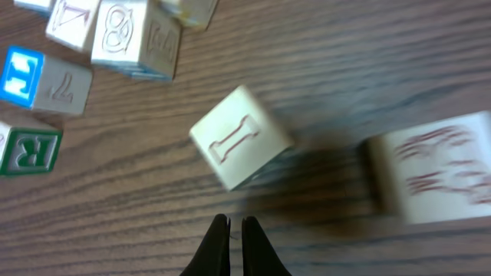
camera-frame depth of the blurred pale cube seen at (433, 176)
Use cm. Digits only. 7.6
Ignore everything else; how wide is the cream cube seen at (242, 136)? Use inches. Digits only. 1.2
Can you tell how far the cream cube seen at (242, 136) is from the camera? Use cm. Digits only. 9.5
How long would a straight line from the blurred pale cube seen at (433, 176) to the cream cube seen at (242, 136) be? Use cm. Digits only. 6.3
